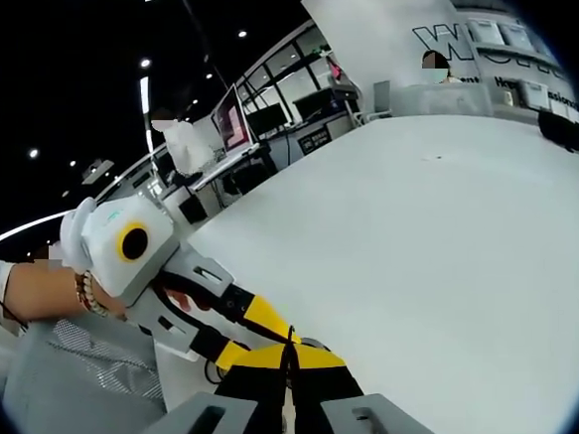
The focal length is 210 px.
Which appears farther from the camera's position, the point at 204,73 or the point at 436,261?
the point at 204,73

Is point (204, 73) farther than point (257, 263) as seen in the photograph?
Yes

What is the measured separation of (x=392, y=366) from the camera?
107mm

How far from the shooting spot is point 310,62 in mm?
2709

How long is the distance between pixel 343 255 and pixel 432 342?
139mm

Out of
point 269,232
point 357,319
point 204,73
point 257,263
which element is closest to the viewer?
point 357,319

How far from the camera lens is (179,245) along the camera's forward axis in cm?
16.2

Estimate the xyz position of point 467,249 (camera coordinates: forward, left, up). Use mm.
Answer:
(155, -181, -27)

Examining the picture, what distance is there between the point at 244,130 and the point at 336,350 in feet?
2.170

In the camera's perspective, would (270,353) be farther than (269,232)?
No

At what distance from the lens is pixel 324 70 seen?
2.679 m

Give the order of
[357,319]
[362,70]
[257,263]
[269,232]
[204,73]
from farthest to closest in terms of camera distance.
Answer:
[204,73], [362,70], [269,232], [257,263], [357,319]

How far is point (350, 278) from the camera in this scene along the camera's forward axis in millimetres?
198

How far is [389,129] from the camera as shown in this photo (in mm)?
653

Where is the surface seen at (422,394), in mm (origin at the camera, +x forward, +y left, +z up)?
(78, -88, -113)

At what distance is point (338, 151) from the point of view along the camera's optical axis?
0.622m

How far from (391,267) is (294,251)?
13.0 cm

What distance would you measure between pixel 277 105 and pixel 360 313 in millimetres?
2710

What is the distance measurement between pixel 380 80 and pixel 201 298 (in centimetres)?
230.3

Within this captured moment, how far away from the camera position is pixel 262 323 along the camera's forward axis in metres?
0.136

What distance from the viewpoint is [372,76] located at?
168.3cm

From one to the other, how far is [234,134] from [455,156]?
2.292 feet

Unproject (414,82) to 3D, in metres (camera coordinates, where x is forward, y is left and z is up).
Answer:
(1.351, -1.100, 1.241)
